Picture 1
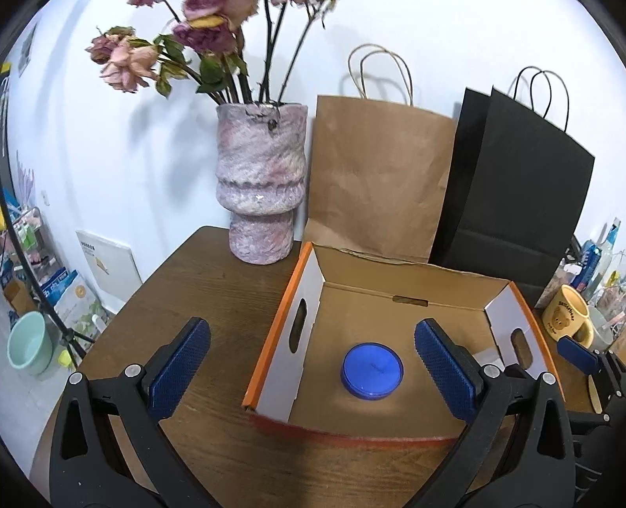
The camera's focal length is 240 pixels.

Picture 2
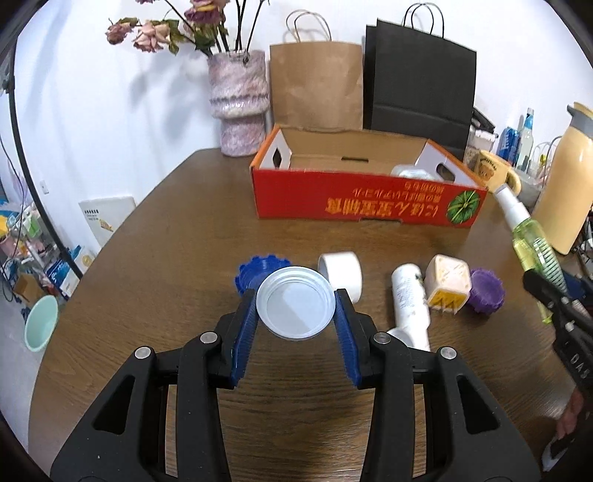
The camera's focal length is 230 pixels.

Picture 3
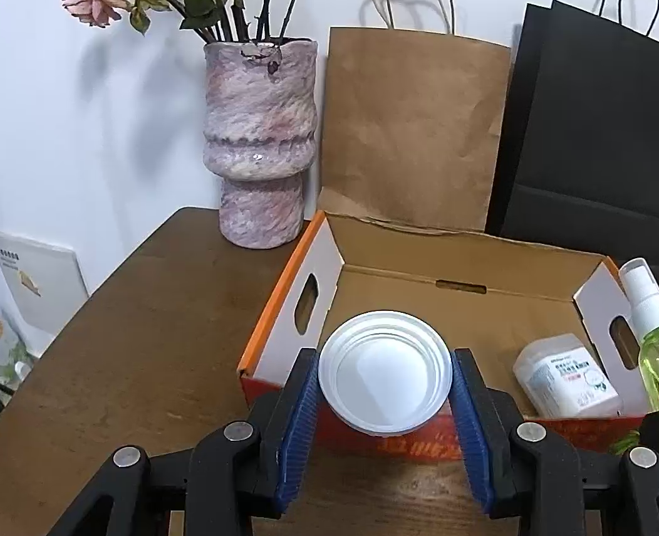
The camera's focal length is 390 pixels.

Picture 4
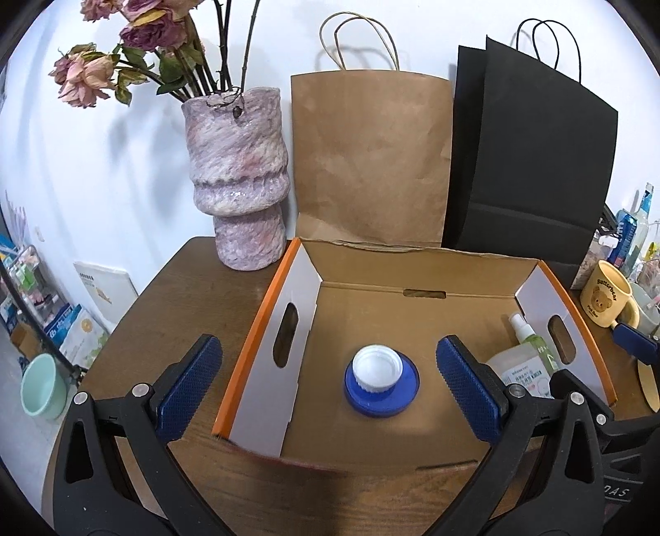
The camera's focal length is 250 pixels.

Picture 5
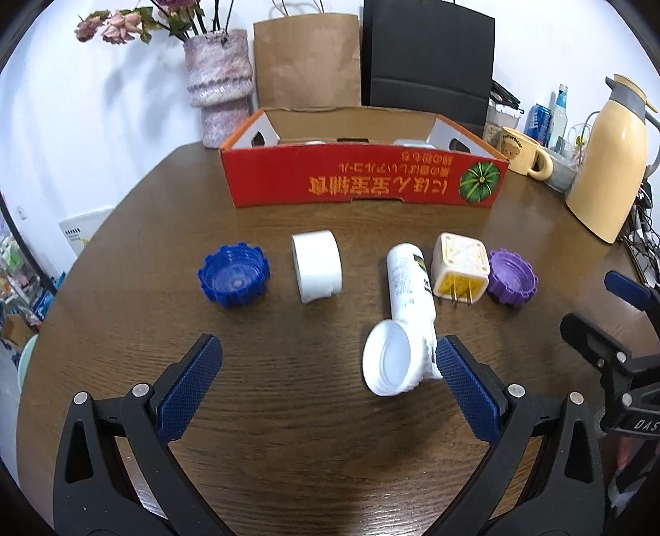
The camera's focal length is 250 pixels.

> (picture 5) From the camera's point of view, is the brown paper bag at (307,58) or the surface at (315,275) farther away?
The brown paper bag at (307,58).
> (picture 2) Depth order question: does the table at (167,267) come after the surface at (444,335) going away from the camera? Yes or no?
Yes.
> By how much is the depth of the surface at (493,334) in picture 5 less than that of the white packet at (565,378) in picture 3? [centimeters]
8.9 cm.
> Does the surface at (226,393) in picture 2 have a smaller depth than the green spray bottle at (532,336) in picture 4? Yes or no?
Yes.
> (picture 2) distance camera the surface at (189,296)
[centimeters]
Approx. 19.6 cm.
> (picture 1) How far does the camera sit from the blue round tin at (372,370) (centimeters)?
Approx. 22.3 cm.
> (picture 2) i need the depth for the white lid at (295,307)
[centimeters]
Approx. 11.0 cm.
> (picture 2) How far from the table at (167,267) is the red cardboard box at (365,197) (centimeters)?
Approx. 24.1 cm.
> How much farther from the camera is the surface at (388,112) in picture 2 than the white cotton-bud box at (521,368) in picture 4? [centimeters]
23.0 cm.
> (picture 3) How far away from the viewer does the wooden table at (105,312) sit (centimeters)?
Approx. 35.0 cm.
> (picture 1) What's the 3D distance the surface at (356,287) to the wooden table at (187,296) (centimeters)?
Approx. 23.8 cm.
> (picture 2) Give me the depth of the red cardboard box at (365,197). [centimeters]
Approx. 25.8 cm.
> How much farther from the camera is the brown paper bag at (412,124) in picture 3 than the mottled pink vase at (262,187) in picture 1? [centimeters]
9.6 cm.
